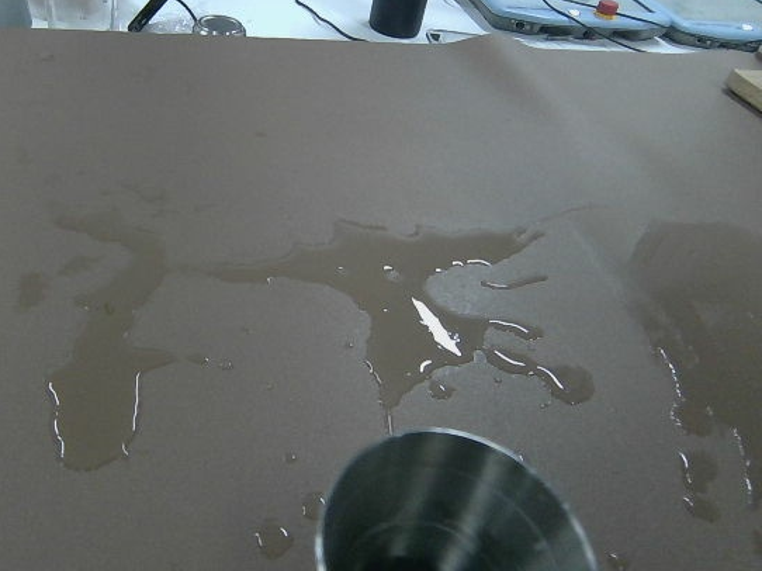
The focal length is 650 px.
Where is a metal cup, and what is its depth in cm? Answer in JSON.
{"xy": [429, 499], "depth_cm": 13.1}
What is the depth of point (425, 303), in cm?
32.5
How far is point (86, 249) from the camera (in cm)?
32.0
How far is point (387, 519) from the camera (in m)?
0.132
